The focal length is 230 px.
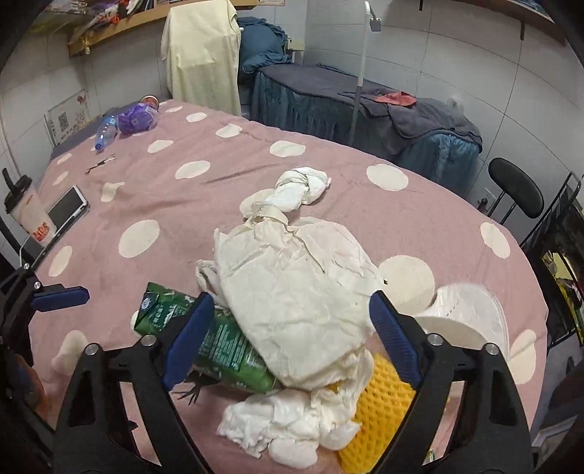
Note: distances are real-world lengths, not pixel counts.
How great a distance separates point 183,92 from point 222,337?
1378 millimetres

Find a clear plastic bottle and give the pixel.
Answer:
(106, 131)

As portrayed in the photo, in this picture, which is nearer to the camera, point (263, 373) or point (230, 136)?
point (263, 373)

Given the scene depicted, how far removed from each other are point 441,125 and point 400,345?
78.8 cm

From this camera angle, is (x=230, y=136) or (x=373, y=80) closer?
(x=230, y=136)

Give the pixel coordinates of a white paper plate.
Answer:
(467, 310)

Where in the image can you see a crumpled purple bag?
(137, 117)

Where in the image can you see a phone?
[68,208]

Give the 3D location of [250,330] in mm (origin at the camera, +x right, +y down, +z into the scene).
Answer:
(-22, 48, 107)

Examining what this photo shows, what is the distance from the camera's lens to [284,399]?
0.356 ft

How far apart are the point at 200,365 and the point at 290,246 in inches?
3.88

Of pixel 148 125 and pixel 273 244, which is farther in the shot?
pixel 148 125

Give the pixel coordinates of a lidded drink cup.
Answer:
(31, 219)

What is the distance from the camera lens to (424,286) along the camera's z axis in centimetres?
19.9

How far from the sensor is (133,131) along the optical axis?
528 mm

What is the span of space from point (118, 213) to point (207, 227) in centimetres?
18.6

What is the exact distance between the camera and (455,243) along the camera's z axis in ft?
0.747

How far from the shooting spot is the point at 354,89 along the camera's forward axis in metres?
0.882

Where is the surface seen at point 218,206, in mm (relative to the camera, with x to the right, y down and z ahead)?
(-101, -40, 291)

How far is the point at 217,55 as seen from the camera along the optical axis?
90.8cm

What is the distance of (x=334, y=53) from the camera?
156.1cm

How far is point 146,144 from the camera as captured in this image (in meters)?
0.473
